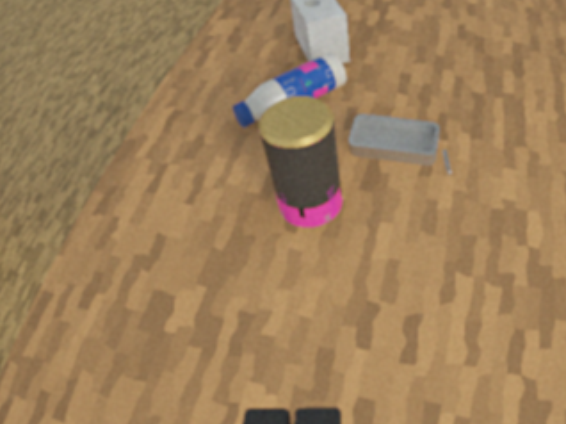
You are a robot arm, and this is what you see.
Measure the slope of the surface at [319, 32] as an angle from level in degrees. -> 89
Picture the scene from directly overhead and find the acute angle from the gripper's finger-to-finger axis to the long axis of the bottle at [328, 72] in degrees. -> 33
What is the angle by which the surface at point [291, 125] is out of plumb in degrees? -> 90
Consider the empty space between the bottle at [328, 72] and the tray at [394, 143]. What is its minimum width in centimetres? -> 6
